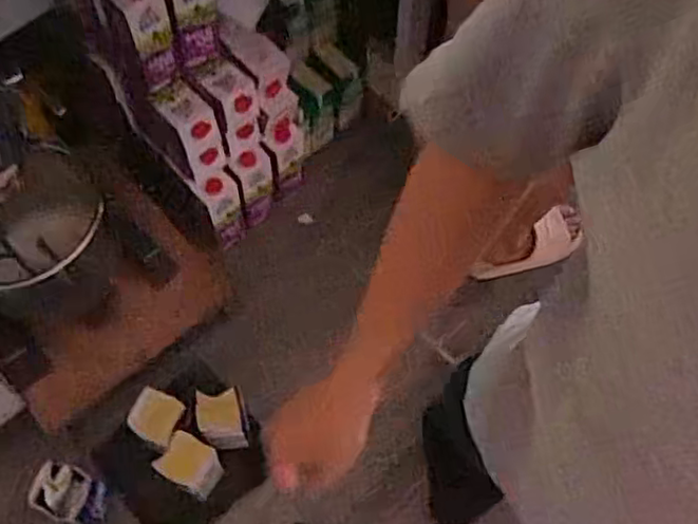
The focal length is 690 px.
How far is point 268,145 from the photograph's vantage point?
1.38 metres

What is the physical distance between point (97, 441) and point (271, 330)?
430mm

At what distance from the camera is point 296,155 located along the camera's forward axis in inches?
56.58

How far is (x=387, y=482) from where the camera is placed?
1.27m

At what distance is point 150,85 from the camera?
1212 mm

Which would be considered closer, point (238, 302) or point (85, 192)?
point (85, 192)

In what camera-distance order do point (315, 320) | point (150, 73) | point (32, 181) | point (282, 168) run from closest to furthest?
point (32, 181)
point (150, 73)
point (282, 168)
point (315, 320)

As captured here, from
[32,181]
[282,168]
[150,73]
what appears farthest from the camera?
[282,168]

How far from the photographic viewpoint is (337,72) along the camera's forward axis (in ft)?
5.08

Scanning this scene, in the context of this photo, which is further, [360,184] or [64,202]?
[360,184]

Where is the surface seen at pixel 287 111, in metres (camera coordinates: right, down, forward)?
(-0.122, -0.294, 1.353)

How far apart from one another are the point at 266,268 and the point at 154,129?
40.1 centimetres

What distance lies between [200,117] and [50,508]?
28.23 inches

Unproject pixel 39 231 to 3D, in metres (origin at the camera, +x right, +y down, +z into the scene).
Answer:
(-0.495, -0.048, 1.078)

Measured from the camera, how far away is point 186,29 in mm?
1189

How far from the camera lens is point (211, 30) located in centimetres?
122.1

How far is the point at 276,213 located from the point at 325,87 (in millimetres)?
313

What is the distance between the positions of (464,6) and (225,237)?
2.185ft

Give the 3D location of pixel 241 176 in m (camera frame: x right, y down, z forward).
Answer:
(-0.217, -0.170, 1.375)

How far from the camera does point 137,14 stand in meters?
1.12

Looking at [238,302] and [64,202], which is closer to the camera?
[64,202]

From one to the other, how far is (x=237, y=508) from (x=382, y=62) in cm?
102.4

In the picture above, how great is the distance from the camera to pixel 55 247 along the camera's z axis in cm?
110.9
